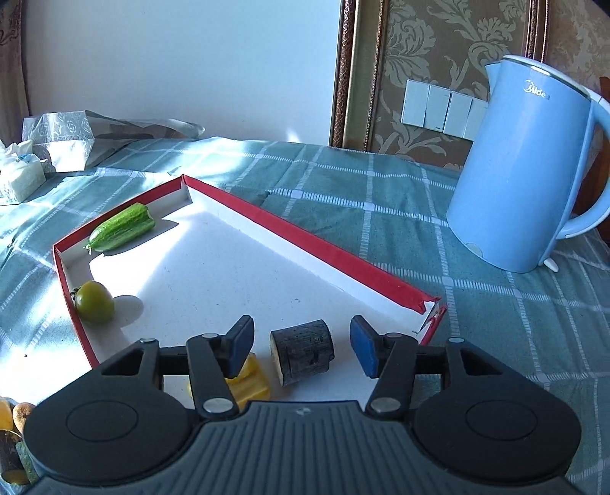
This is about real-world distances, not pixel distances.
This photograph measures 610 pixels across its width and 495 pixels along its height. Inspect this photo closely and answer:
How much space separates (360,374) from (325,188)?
251 mm

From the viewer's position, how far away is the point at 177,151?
1.509 ft

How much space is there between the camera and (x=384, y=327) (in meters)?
0.205

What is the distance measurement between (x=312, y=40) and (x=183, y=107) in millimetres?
351

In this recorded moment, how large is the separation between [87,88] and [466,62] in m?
1.017

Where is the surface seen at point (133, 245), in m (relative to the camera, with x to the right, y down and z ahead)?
(-0.180, -0.008, 0.268)

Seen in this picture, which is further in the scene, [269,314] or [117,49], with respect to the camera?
[117,49]

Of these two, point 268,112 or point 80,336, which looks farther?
point 268,112

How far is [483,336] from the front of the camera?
0.669 ft

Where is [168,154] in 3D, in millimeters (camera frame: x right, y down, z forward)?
(-238, -177, 451)

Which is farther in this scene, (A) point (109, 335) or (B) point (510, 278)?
(B) point (510, 278)

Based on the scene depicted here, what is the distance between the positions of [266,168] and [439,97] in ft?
1.138

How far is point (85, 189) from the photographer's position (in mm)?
366

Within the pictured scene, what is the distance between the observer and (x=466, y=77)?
1.288ft

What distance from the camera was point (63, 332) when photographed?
0.601 ft

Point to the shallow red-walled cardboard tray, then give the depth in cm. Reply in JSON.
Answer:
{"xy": [317, 244], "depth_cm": 23.6}

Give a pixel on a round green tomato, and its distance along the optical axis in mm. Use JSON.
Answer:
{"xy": [94, 302], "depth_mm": 179}

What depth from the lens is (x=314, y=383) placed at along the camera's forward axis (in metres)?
0.173

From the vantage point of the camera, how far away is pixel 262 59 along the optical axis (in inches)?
19.11
